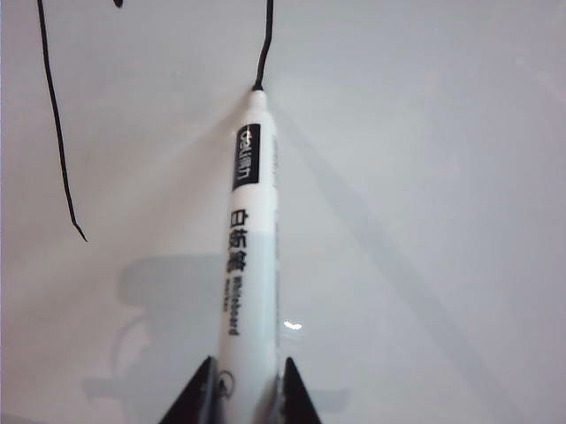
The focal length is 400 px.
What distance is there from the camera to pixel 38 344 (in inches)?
11.79

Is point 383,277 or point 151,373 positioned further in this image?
point 151,373

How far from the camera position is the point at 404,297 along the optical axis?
21.5 cm

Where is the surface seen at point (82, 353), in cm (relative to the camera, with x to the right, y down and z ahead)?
(-15.1, 10.5, 29.7)

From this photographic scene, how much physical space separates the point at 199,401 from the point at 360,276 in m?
0.14

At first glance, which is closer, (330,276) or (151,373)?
(330,276)

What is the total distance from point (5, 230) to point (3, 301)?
6.4cm

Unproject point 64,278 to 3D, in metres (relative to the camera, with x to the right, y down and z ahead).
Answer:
(-0.142, 0.043, 0.257)

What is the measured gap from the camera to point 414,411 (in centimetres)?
26.6

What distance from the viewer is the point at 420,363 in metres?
0.24

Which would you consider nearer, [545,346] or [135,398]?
[545,346]

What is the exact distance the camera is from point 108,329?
0.901ft

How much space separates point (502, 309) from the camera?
20.8 centimetres

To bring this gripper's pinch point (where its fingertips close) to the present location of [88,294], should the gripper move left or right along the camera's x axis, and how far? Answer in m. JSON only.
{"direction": "left", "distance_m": 0.119}

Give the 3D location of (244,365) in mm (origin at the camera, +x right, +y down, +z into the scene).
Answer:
(-10, 36, 94)

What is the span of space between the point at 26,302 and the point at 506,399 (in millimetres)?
317

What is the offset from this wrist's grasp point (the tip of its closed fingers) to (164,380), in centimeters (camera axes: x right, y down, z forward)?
(-8.2, 8.7, 20.1)

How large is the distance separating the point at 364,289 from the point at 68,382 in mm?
259

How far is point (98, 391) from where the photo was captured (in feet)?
1.06

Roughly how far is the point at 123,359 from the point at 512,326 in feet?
0.83

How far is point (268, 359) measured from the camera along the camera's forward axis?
97 millimetres

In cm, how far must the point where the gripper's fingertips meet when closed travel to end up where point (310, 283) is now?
12.8

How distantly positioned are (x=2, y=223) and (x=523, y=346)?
31.1 cm

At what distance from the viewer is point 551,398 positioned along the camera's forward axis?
238 mm
